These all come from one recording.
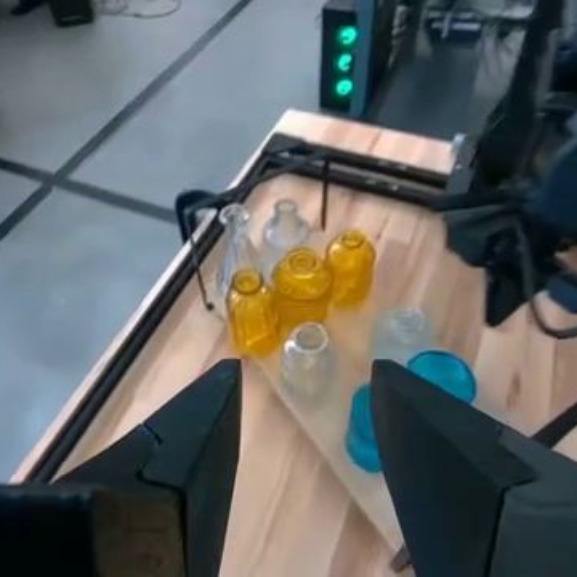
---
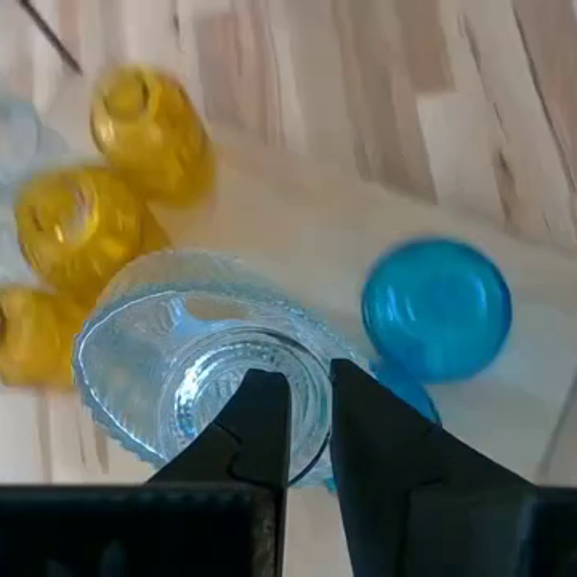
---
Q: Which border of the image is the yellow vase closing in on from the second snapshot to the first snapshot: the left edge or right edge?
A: Right edge.
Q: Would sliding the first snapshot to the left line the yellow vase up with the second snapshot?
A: Yes.
